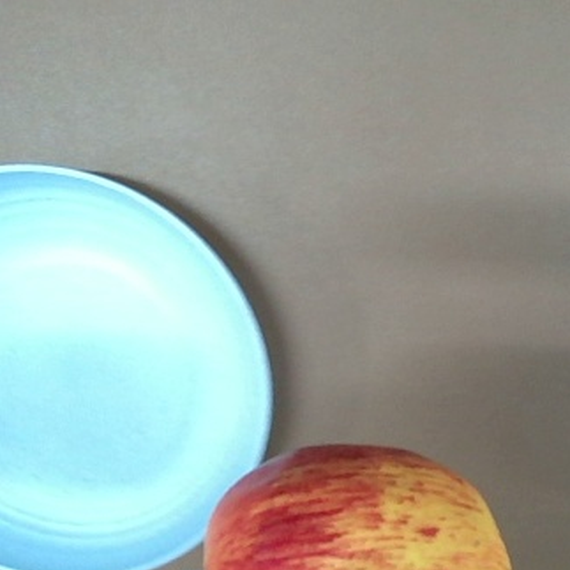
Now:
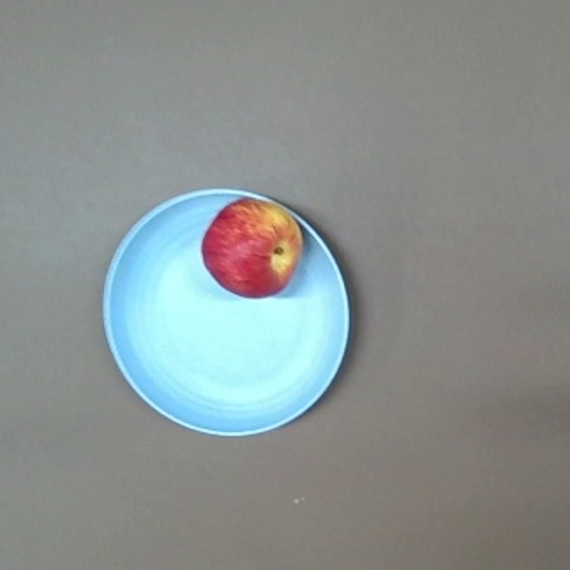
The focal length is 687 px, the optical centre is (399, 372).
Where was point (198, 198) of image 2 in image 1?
[9, 171]
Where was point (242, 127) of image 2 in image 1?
[102, 47]
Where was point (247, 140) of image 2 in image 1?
[111, 71]
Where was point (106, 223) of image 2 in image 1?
out of view
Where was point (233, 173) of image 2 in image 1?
[83, 130]
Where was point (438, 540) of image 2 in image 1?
out of view
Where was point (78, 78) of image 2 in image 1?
out of view
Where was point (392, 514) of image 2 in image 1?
out of view
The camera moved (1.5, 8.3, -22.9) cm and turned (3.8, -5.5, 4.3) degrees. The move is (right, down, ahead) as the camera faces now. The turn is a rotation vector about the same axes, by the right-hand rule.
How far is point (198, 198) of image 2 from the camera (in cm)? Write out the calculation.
Match in image 1: (9, 171)
Lens distortion: small
Corrected for the turn = (9, 171) rotated by (-3.8, 5.5, -4.3) degrees = (86, 253)
Parallax in x = 86 − 198 = -112 px
Pixels from centre = 86 − 399 = -313 px
Depth = (focal length × move right − pixels from centre × move ahead) ÷ parallax = (687 × 1.5 − (-313) × (-22.9)) ÷ (-112) = (1030.5 − 7167.7) ÷ (-112) = -6137.2 ÷ (-112) = 54.8 cm
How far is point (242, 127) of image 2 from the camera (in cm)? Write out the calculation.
Match in image 1: (102, 47)
Lens distortion: small
Corrected for the turn = (102, 47) rotated by (-3.8, 5.5, -4.3) degrees = (164, 131)
Parallax in x = 164 − 242 = -78 px
Pixels from centre = 164 − 399 = -235 px
Depth = (focal length × move right − pixels from centre × move ahead) ÷ parallax = (687 × 1.5 − (-235) × (-22.9)) ÷ (-78) = (1030.5 − 5381.5) ÷ (-78) = -4351 ÷ (-78) = 55.8 cm
